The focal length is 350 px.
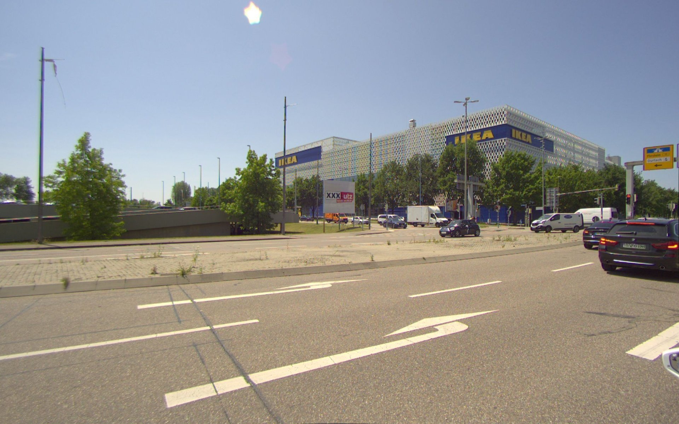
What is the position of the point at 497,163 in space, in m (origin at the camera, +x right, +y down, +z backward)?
(33.54, -10.59, -75.27)

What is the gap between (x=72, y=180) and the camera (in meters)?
26.4

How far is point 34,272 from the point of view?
28.5 feet

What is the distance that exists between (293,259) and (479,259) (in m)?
6.34

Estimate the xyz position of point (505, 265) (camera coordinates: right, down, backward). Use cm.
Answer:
(491, 147, -1050)

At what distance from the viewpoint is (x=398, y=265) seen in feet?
35.1

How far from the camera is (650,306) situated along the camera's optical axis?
5.90m

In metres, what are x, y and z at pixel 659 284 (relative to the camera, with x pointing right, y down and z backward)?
(7.00, 1.49, -7.67)

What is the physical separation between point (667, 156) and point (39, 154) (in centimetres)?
4390

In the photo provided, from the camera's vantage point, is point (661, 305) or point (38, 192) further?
point (38, 192)

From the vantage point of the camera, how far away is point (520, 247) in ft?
49.7

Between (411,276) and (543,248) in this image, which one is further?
(543,248)

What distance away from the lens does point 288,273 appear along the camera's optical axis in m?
9.04

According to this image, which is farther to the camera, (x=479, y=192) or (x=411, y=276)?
(x=479, y=192)

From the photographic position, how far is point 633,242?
872 cm

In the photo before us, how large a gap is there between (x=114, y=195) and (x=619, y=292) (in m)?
30.3

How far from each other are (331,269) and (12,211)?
1550 inches

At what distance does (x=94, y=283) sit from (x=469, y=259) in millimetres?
10622

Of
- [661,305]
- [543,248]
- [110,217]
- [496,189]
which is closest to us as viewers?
[661,305]

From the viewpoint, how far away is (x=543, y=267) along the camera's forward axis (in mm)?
10160

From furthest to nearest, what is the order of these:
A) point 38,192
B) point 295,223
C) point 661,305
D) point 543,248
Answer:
point 295,223
point 38,192
point 543,248
point 661,305

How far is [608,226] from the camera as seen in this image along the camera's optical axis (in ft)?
30.0

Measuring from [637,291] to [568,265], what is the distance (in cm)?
343
